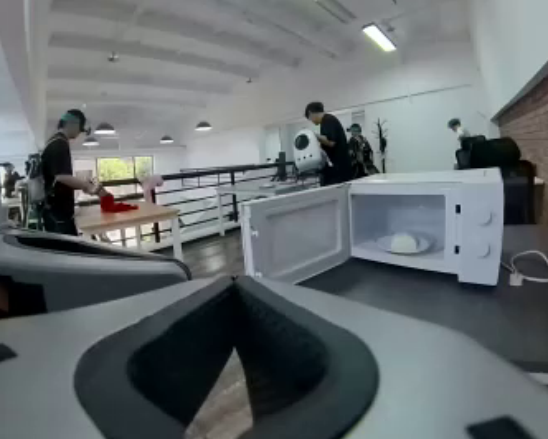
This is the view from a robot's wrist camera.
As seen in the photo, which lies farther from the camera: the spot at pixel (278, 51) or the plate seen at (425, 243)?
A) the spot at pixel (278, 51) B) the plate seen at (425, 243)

A

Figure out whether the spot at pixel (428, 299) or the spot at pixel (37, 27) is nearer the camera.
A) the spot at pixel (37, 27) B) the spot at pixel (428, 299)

B

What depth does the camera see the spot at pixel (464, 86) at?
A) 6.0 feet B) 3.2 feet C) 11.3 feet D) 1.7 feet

C

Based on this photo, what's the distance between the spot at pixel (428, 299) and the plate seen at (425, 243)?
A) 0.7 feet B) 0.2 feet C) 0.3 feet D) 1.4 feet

A

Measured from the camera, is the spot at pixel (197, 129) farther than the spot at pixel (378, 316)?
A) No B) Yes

B

